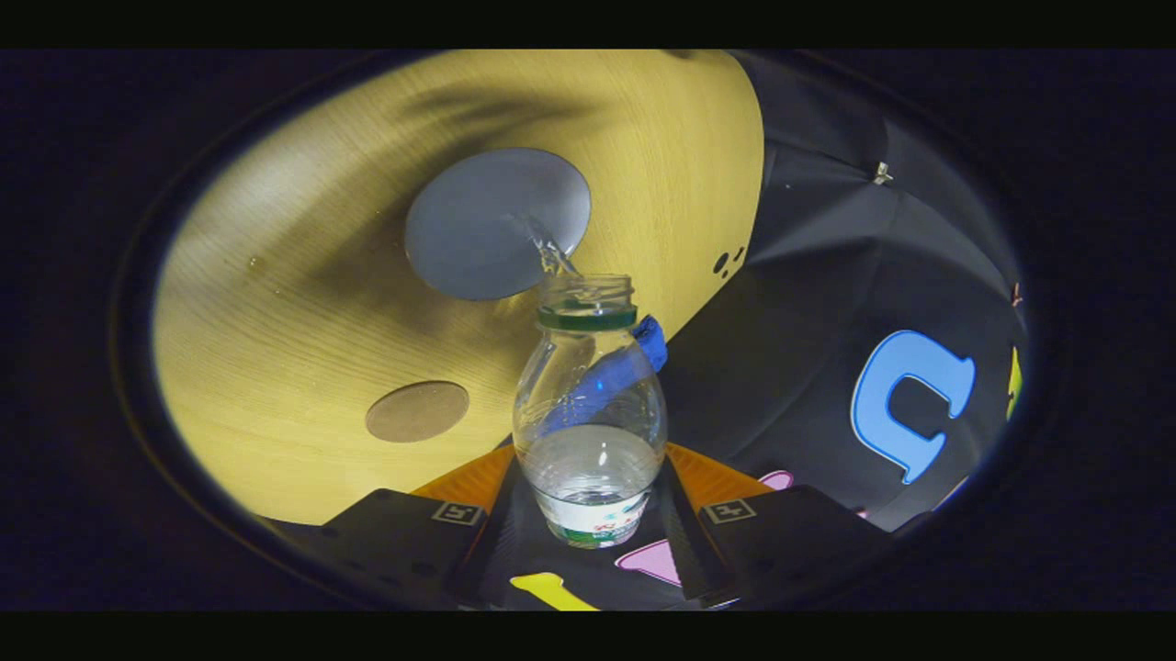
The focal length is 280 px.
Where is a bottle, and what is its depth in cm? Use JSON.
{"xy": [590, 402], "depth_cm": 9.6}
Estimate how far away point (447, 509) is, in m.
0.07
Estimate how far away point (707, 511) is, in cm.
7.1
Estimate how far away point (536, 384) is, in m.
0.10
